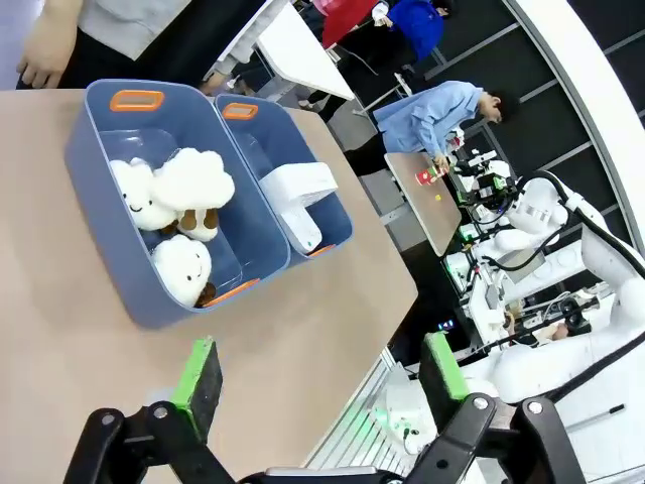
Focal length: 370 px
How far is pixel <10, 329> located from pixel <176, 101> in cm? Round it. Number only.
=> 37
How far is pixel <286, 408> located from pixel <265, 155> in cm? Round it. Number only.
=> 42
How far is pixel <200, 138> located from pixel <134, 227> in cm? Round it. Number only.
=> 23
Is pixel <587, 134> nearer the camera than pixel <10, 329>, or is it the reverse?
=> pixel <10, 329>
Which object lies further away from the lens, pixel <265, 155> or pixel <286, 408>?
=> pixel <265, 155>
